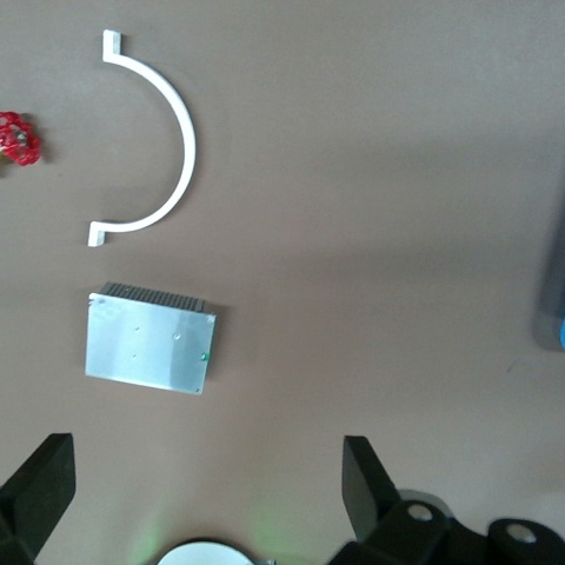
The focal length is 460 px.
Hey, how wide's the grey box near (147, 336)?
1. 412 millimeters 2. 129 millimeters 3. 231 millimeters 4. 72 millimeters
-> 2
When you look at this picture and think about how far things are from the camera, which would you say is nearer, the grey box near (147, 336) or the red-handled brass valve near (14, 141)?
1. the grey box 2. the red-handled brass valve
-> 2
